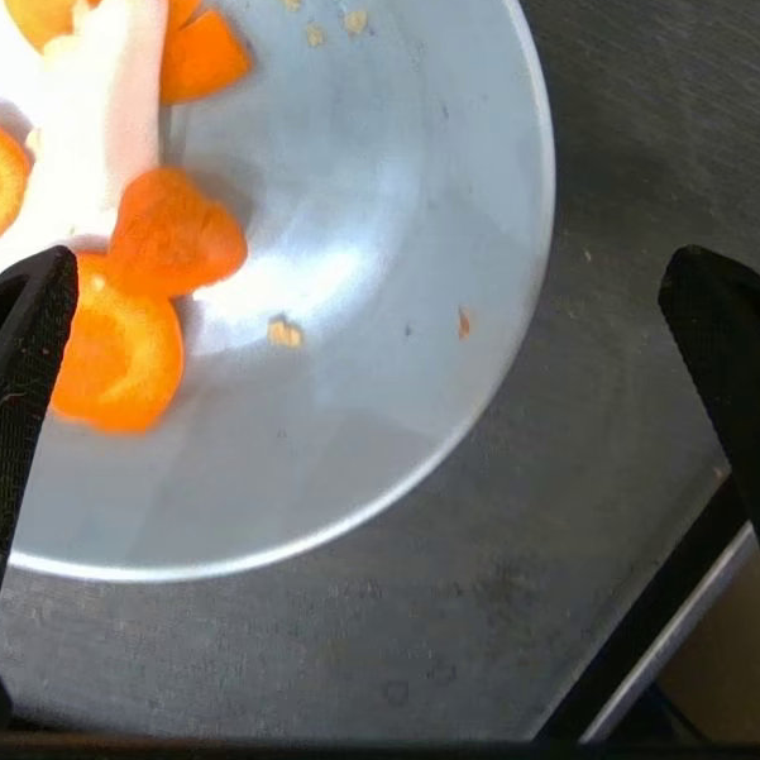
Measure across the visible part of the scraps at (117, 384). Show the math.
Real size ~ 2.7 cm
Endpoints: (108, 433), (134, 296)
Size in the image = sqrt((134 - 108)**2 + (433 - 296)**2) = 139 px
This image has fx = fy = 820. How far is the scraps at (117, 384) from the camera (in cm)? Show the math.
Distance = focal length * real size / size in the image = 820 * 2.7 / 139 = 15.9 cm
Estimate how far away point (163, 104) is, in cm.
15.2
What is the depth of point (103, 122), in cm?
14.4
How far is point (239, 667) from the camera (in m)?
0.202
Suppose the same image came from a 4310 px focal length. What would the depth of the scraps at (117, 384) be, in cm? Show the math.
Distance = focal length * real size / size in the image = 4310 * 2.7 / 139 = 83.7 cm
